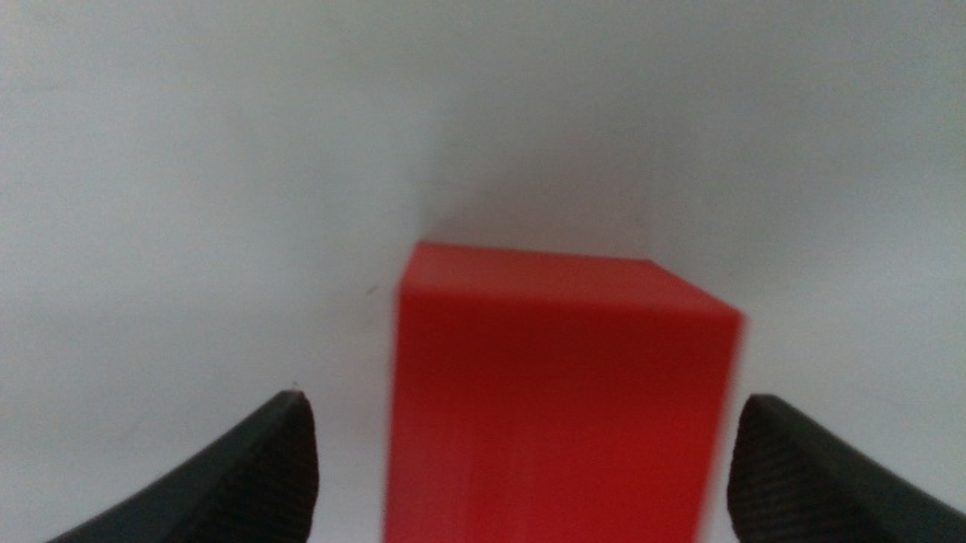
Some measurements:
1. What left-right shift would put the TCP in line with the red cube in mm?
right by 7mm
